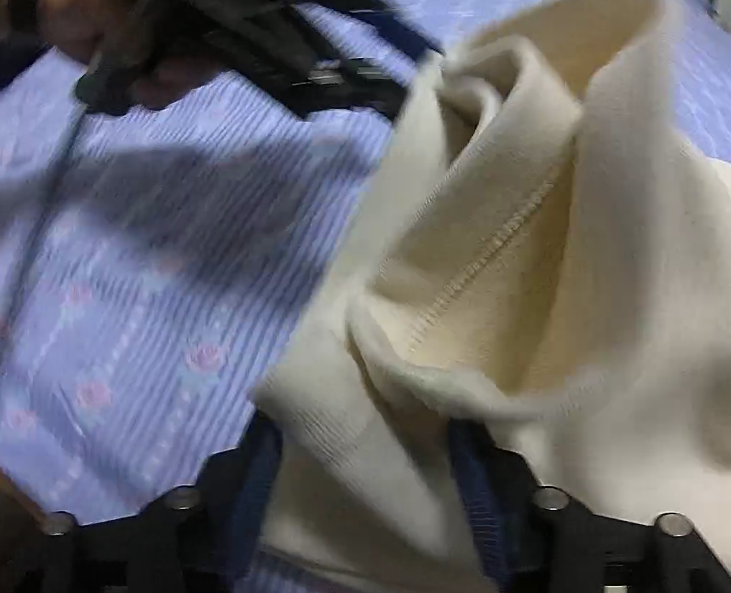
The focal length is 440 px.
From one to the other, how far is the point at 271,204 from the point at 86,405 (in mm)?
177

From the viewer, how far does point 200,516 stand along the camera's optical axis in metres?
0.073

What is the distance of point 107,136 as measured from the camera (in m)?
0.326

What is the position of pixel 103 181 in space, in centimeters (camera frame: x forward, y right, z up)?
(29.7, -20.9, 9.1)

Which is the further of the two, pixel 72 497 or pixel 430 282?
pixel 72 497

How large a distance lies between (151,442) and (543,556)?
0.679 ft

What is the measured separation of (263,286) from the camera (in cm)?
25.4

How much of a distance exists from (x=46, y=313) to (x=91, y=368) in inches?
2.42

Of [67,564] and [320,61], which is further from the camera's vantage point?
[320,61]

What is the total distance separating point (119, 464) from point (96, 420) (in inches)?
1.15

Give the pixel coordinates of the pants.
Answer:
(610, 304)

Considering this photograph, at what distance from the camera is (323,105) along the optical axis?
0.543 ft

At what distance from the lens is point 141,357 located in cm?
22.7

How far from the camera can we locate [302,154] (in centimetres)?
31.4

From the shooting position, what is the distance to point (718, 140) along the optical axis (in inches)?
15.28

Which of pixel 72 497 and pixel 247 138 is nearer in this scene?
pixel 72 497

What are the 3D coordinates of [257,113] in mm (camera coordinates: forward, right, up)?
(339, -90, 153)

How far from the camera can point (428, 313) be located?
0.417 ft
